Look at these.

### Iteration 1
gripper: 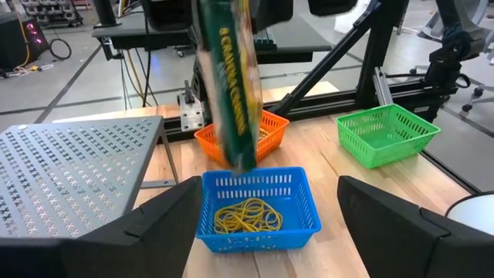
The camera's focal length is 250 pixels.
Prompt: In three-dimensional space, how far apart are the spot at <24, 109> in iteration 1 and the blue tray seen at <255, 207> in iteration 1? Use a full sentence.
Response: The 3D distance between the spot at <24, 109> in iteration 1 and the blue tray seen at <255, 207> in iteration 1 comes to 310.0 cm.

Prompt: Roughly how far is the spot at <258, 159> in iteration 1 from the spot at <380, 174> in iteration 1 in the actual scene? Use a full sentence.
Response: As the crow flies, the spot at <258, 159> in iteration 1 to the spot at <380, 174> in iteration 1 is 21.8 cm.


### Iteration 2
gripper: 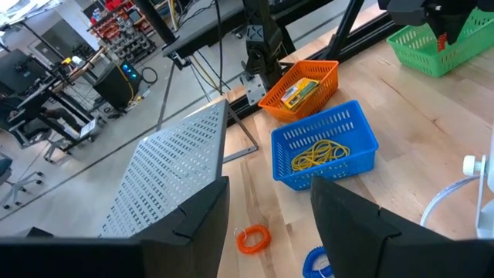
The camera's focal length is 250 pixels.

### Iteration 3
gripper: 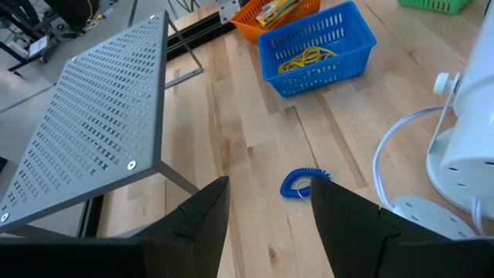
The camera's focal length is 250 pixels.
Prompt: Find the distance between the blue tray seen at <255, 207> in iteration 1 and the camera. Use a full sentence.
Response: The blue tray seen at <255, 207> in iteration 1 is at a depth of 37.8 cm.

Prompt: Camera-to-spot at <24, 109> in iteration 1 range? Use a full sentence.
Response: The distance between the lens and the spot at <24, 109> in iteration 1 is 247.0 cm.

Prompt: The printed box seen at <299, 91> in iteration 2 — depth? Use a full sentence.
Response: From the lens, the printed box seen at <299, 91> in iteration 2 is about 50.5 cm away.

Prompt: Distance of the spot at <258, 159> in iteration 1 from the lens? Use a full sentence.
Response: The spot at <258, 159> in iteration 1 lies at roughly 47.1 cm from the camera.

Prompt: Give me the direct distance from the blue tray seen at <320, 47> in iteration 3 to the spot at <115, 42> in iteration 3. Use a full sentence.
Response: The 3D distance between the blue tray seen at <320, 47> in iteration 3 and the spot at <115, 42> in iteration 3 comes to 34.4 cm.

